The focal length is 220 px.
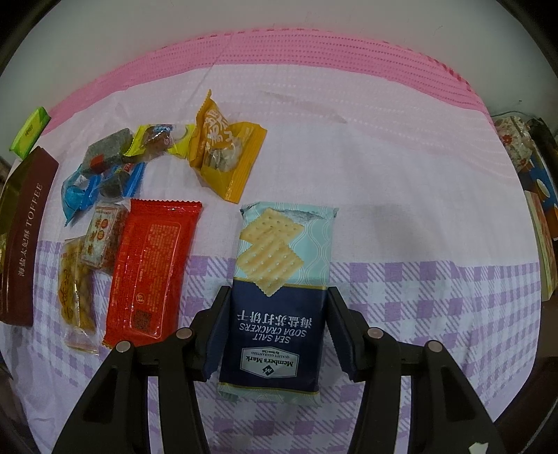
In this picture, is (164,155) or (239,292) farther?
(164,155)

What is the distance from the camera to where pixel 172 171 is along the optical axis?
15.3cm

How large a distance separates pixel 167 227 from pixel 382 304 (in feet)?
0.481

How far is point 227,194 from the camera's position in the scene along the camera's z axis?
0.465ft

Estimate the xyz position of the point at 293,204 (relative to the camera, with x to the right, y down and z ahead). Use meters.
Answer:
(0.009, -0.019, 0.128)

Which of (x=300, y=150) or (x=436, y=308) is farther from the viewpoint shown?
(x=300, y=150)

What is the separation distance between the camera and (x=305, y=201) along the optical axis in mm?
143

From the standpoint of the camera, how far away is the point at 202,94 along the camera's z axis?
186mm

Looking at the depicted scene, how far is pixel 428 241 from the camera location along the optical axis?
13.2cm

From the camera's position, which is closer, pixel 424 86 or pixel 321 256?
pixel 321 256

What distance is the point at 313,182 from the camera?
14.8 cm

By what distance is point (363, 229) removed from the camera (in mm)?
136

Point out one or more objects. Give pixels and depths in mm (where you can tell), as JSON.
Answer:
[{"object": "soda cracker pack", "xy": [279, 297], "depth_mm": 108}, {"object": "brown toffee box", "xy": [24, 238]}, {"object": "red packet", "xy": [150, 269], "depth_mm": 117}, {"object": "orange packet", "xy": [227, 154], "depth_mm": 134}]

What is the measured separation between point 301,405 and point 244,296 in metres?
0.078

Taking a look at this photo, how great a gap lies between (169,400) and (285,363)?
6.6 centimetres

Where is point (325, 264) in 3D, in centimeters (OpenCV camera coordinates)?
(2.6, 1.5, 11.6)

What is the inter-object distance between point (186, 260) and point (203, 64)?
26.9 cm

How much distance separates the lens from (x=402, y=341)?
112mm
